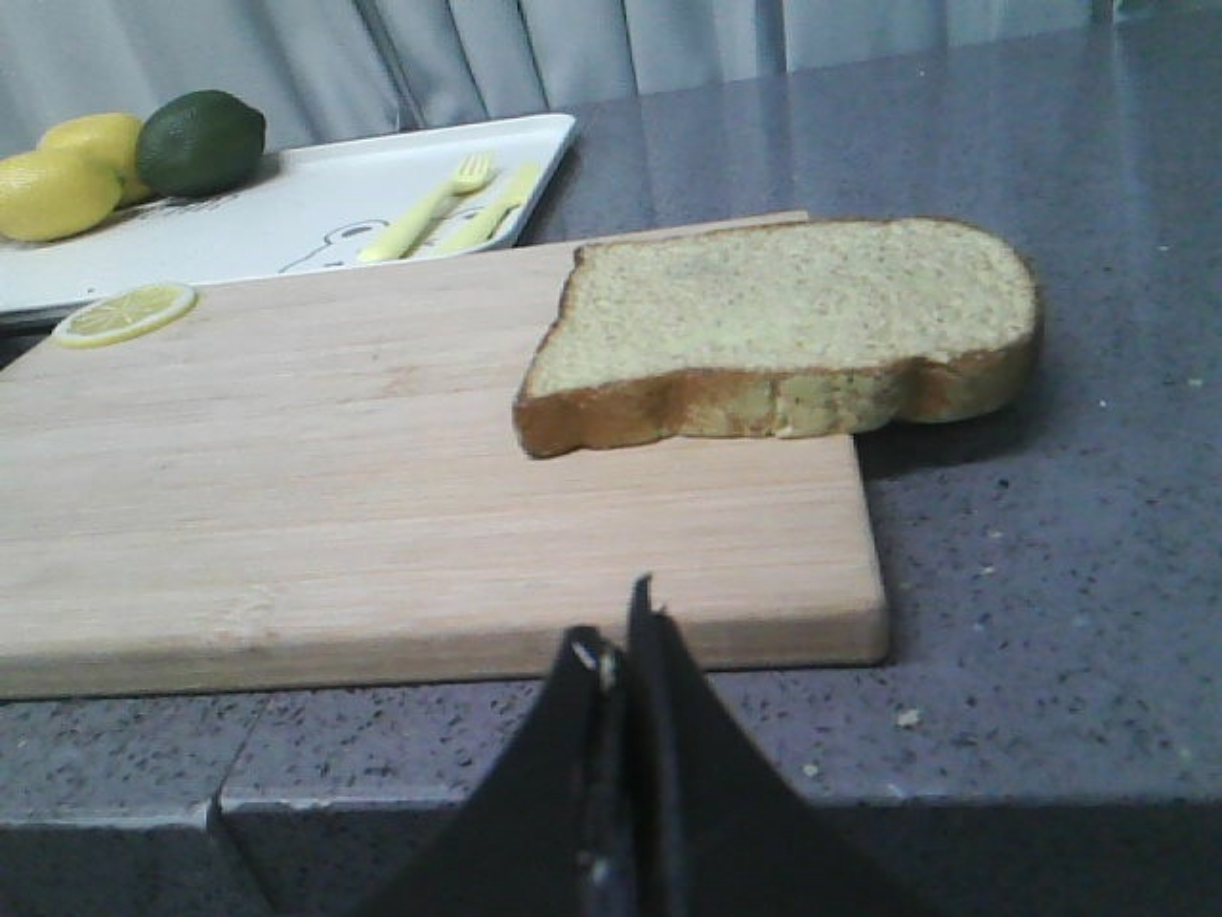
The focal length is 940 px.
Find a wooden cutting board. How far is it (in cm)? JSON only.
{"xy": [384, 478], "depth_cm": 26.6}
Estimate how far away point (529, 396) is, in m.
0.256
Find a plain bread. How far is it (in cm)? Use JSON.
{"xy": [793, 335], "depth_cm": 26.3}
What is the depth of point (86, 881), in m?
0.206
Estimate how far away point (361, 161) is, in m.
0.664
